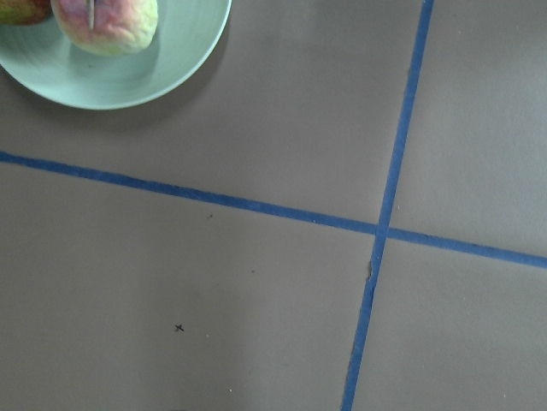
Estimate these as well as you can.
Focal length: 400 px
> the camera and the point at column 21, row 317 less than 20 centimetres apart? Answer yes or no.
no
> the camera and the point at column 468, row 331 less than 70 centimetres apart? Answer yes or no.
yes
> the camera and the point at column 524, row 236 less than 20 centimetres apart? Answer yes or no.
no
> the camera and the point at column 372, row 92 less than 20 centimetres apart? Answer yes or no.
no
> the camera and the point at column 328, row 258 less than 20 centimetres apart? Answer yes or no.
no
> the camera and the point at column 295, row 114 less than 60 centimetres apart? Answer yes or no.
yes
